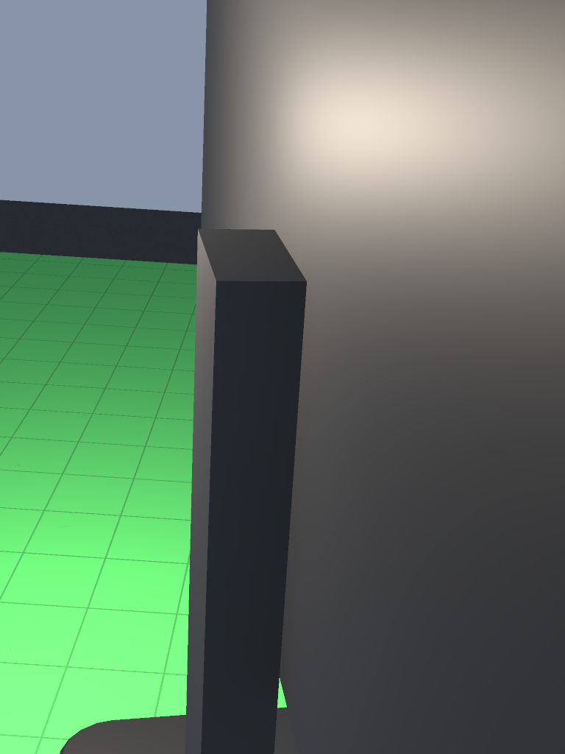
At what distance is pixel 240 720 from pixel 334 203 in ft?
0.59

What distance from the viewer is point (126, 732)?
48.2 cm

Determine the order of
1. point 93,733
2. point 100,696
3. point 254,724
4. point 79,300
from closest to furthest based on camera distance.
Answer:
point 254,724
point 93,733
point 100,696
point 79,300

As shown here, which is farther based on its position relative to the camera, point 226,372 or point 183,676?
point 183,676

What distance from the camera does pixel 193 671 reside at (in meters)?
0.35

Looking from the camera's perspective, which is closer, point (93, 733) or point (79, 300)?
point (93, 733)

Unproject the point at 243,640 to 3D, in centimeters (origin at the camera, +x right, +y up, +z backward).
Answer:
(-1.2, -8.4, -31.6)

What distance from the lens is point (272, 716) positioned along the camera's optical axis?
0.33 metres

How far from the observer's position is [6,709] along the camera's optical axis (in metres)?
0.51

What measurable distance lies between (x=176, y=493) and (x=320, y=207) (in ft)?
1.58

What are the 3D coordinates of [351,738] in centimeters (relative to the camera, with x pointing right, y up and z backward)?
(1.6, -8.6, -23.5)

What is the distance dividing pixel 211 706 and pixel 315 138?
185mm

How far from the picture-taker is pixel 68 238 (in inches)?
170.06

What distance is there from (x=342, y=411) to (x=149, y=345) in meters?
0.76

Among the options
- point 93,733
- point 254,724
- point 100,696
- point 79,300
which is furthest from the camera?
point 79,300

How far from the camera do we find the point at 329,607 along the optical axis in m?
0.26

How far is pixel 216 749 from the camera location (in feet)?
1.09

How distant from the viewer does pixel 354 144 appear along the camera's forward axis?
8.84 inches

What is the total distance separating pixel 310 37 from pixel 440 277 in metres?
0.13

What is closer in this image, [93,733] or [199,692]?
[199,692]

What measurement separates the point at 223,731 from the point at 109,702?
0.673ft

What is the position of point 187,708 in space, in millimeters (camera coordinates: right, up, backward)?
(-37, -130, -387)

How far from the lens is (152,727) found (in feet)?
1.59
